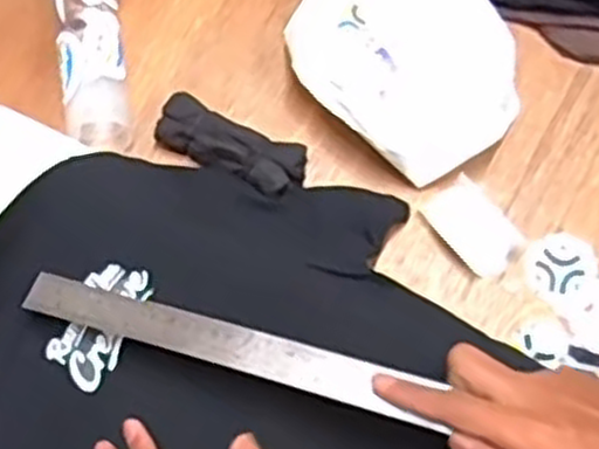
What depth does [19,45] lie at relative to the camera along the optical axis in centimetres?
79.5

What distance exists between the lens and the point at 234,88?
773 millimetres

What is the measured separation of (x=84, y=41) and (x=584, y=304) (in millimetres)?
457

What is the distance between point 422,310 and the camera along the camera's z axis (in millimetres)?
633

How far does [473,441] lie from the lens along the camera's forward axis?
0.50 m

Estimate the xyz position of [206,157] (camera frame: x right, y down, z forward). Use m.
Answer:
(-0.077, -0.055, 0.727)

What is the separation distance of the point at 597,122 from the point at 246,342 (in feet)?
1.25

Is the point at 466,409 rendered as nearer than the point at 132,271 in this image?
Yes

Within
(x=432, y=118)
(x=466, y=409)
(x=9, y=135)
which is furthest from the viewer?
(x=432, y=118)

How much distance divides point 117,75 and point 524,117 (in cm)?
34.0

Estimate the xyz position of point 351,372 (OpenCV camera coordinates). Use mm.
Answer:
(31, 89, 535)

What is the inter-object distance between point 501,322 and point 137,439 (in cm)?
31.3

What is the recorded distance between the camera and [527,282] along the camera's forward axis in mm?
714

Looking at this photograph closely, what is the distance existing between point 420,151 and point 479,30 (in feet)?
0.37

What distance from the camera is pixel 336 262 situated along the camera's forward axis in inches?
24.99

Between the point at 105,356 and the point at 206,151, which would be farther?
the point at 206,151

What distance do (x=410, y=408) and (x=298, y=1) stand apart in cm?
41.6

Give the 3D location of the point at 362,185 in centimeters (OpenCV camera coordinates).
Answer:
(5.1, -3.2, 73.7)

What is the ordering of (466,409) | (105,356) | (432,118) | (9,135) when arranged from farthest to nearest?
(432,118) > (9,135) > (105,356) > (466,409)

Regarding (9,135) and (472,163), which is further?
(472,163)

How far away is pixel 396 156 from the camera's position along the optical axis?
71.8cm

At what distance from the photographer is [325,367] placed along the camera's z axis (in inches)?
21.14

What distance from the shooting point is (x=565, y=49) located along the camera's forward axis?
775 millimetres
